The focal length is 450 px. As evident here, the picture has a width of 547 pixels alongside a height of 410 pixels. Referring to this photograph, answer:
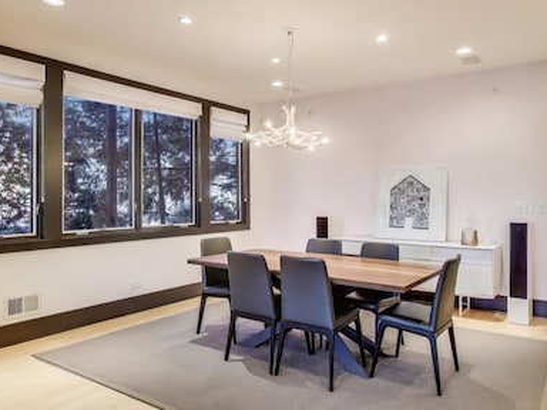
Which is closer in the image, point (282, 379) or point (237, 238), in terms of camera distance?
point (282, 379)

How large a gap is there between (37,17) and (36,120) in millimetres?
1053

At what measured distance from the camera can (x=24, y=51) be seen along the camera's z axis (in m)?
4.39

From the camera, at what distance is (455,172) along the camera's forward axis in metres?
5.32

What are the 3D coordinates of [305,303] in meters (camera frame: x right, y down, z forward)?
(0.24, 0.71, 3.20)

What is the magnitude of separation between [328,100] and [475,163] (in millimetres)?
2266

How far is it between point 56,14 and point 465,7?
10.6 ft

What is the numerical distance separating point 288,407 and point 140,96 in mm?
3970

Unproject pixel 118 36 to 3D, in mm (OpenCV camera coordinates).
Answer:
(-1390, -1533, 4255)

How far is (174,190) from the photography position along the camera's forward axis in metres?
5.90

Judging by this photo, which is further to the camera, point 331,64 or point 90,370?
point 331,64

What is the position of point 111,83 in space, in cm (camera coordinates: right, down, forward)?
(-175, -133, 511)

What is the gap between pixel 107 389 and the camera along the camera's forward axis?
10.4 feet

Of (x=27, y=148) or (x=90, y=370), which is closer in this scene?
(x=90, y=370)

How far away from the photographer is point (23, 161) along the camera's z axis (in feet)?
14.7

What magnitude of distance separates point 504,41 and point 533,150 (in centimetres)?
134

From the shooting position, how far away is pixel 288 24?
382 centimetres

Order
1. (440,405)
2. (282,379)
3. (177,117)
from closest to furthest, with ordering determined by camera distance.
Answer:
1. (440,405)
2. (282,379)
3. (177,117)

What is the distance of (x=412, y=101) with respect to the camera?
18.5 feet

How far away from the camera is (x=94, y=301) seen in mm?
4893

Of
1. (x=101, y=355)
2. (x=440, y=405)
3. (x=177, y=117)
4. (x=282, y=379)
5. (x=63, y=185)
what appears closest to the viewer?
(x=440, y=405)

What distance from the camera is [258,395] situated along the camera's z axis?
299 cm

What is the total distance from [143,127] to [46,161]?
1268 mm
